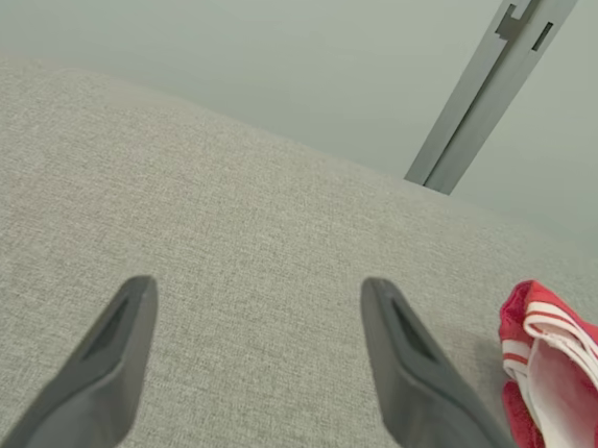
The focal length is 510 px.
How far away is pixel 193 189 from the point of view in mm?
309

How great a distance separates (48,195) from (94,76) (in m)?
0.194

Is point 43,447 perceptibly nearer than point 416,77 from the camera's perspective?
Yes

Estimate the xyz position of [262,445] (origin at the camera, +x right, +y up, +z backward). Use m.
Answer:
(-0.013, -0.085, -0.187)

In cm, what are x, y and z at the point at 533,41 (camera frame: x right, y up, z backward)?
(29.0, 22.6, -67.2)

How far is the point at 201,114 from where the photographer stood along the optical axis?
1.394ft

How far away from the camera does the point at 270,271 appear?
0.881ft

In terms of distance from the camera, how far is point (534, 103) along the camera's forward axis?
0.712m

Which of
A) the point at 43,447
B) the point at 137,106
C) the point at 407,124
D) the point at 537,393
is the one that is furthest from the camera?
the point at 407,124

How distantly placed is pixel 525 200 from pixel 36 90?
0.681 m

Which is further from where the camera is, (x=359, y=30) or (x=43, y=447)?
(x=359, y=30)

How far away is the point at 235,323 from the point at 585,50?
64.3cm

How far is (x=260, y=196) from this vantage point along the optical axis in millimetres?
328

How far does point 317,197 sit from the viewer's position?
0.356 m

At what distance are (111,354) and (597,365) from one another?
0.730 ft

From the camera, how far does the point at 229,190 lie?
1.055 feet

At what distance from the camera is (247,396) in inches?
7.95

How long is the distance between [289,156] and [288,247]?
13.4cm

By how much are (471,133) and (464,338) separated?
0.517 metres

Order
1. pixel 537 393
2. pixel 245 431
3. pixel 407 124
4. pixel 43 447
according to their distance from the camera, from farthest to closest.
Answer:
pixel 407 124, pixel 537 393, pixel 245 431, pixel 43 447

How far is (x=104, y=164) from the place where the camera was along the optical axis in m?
0.298

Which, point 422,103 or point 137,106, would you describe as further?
point 422,103

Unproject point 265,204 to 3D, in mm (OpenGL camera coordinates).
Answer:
(-21, 13, -321)
